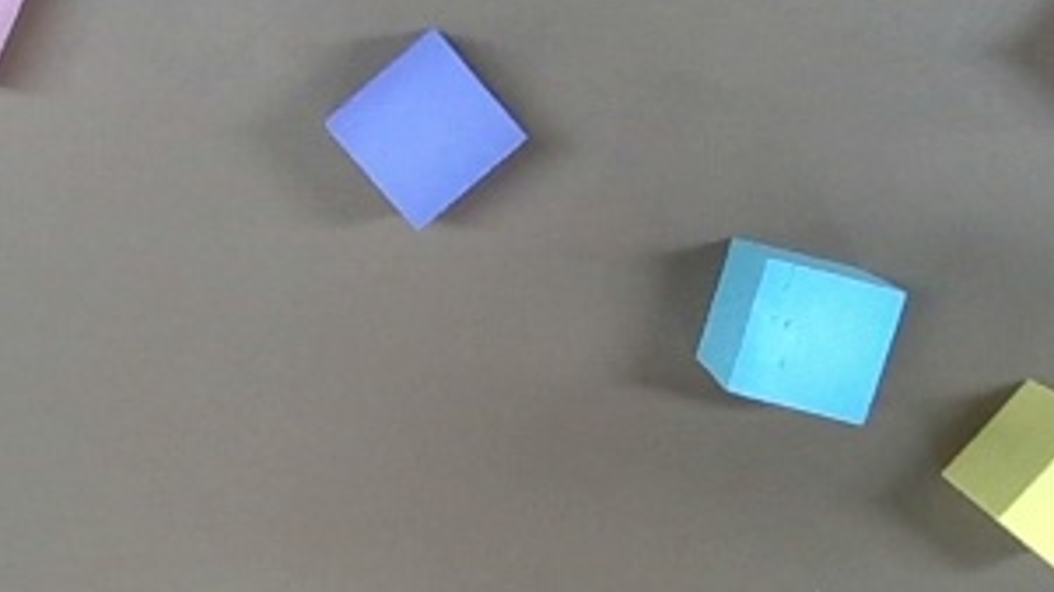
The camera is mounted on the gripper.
If you faced the camera, which of your ears, left or right, would be farther from the small matte yellow foam cube located at (1048, 467)?
A) right
B) left
A)
To push the light blue block located at (800, 334) toward the small matte yellow foam cube located at (1048, 467), should I put my hand on the right or left side of the light blue block located at (800, 334), as seen from the camera?
A) left
B) right
A)
Because of the light blue block located at (800, 334), which side of the frame is the risky lane, left or right?
A) right
B) left
A)
Would a line sliding down from the top of the photo reach the small matte yellow foam cube located at (1048, 467) before the light blue block located at (800, 334)?
A) yes
B) no
B)
Going from the top of the image toward the bottom, which do you get to later: the light blue block located at (800, 334) or the small matte yellow foam cube located at (1048, 467)?
A) the light blue block
B) the small matte yellow foam cube
B)
